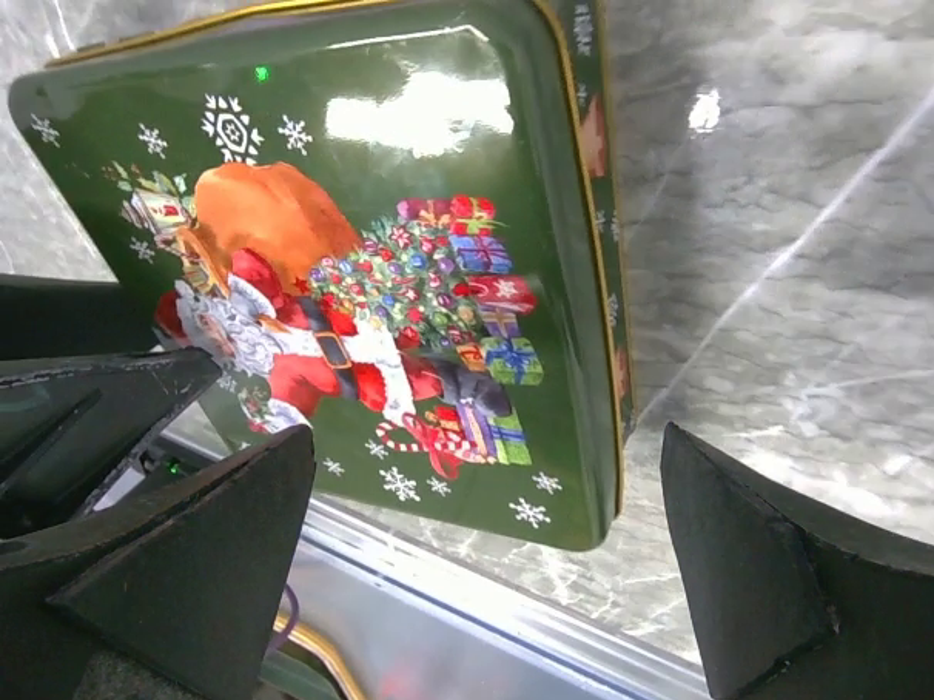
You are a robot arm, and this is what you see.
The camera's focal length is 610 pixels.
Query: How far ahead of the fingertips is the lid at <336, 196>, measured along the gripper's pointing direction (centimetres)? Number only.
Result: 4.4
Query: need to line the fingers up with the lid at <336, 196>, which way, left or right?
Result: left
